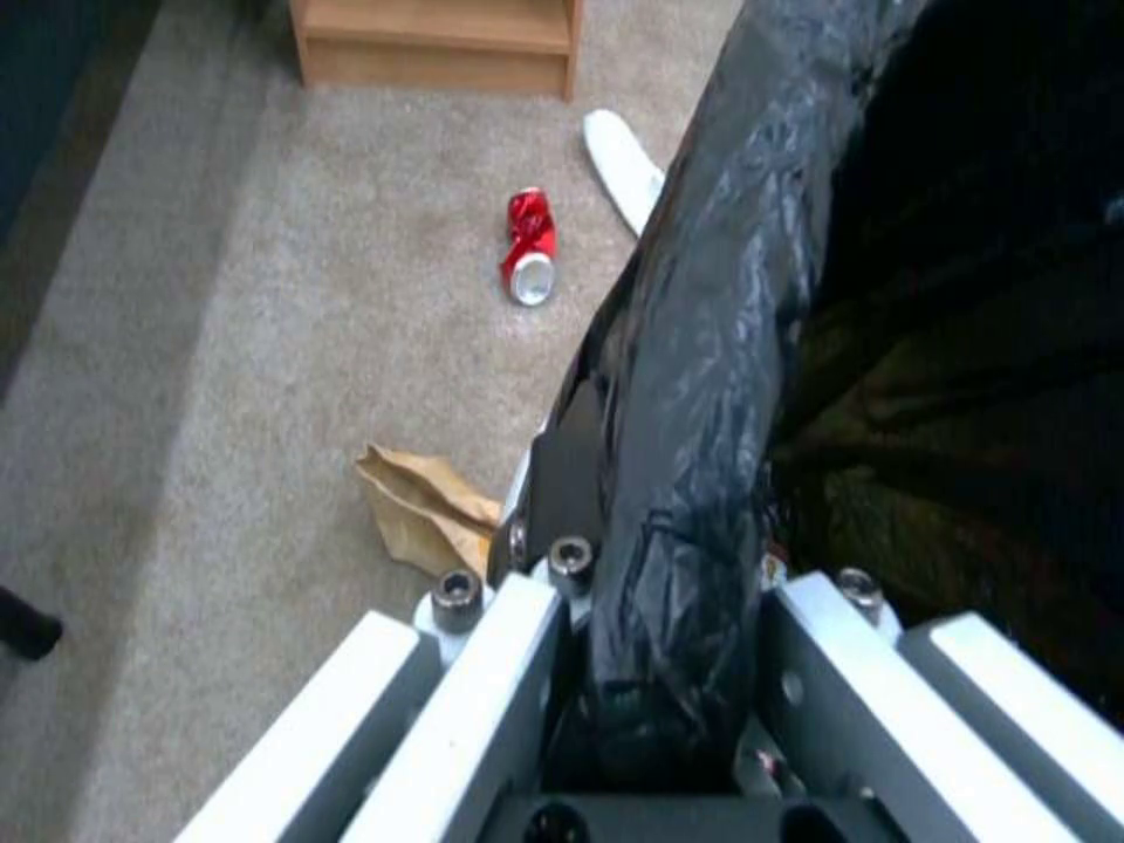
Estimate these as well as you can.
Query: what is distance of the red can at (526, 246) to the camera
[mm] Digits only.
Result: 681
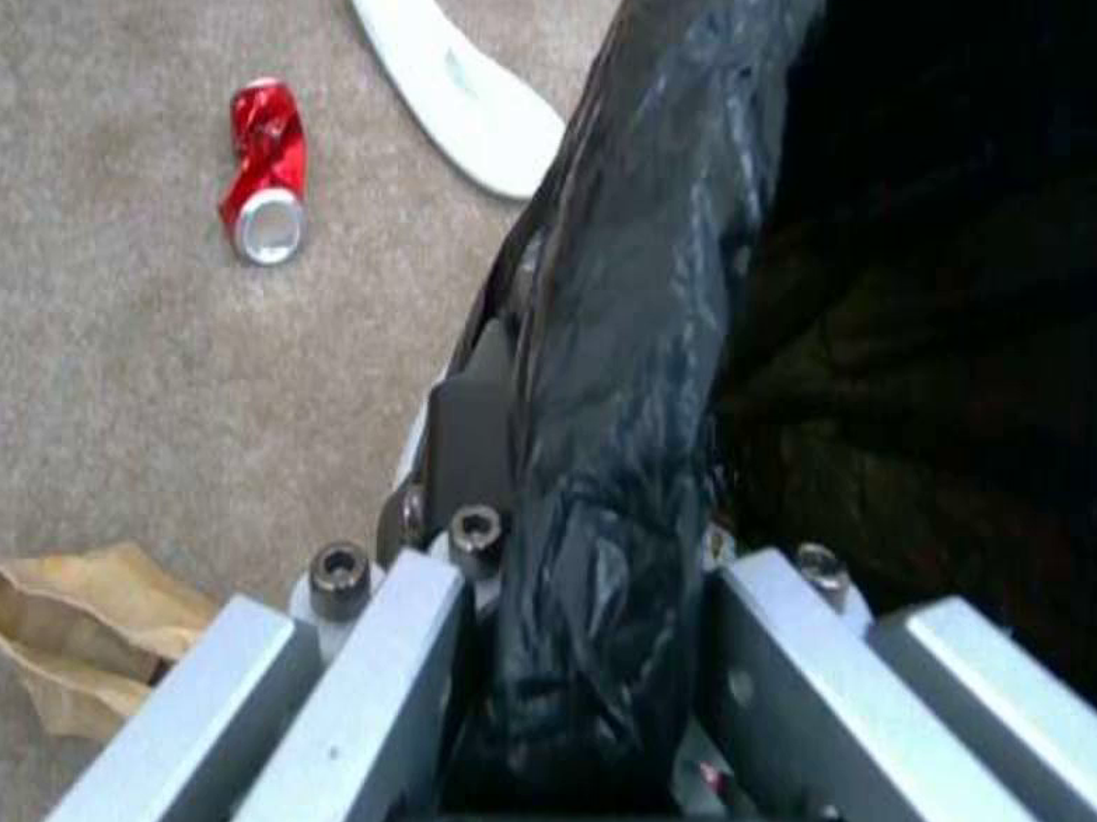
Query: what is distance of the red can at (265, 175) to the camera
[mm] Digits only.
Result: 538
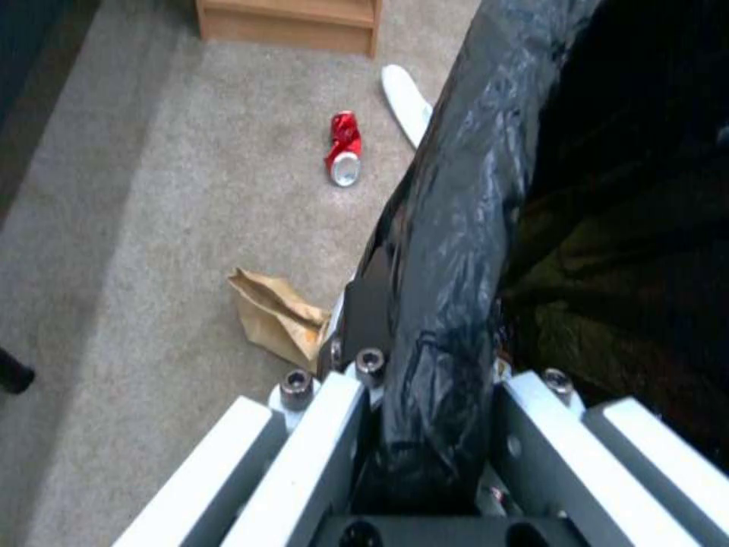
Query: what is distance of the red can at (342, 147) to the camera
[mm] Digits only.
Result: 686
